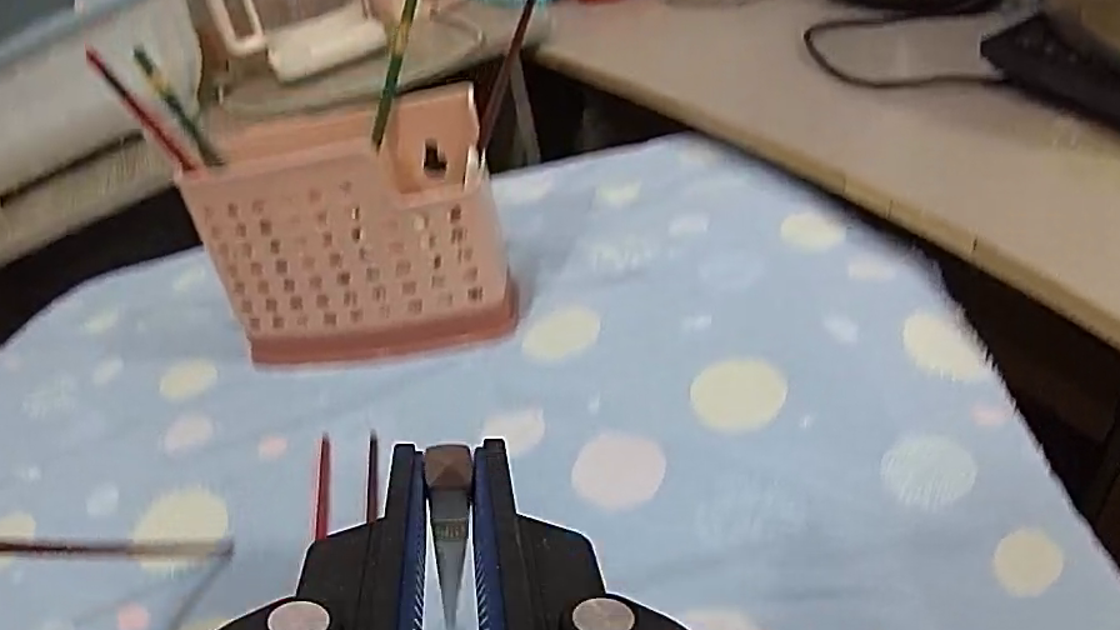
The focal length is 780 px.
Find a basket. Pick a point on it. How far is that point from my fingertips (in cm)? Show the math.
Where the fingertips would meet: at (459, 493), depth: about 12.9 cm
Basket: at (345, 254), depth: about 46.9 cm
Ahead = object depth - fingertip depth = 46.9 - 12.9 = 34.0 cm
Right of the fingertips: about -6.6 cm
Down from the fingertips: about -5.2 cm
Straight-line distance = sqrt(ahead^2 + right^2 + down^2) = sqrt(34.0^2 + (-6.6)^2 + (-5.2)^2) = 35.0 cm
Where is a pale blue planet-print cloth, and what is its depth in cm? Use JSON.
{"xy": [734, 384], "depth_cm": 40.1}
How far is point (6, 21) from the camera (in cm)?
92.3
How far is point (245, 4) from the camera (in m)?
0.902
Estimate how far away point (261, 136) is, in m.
0.501
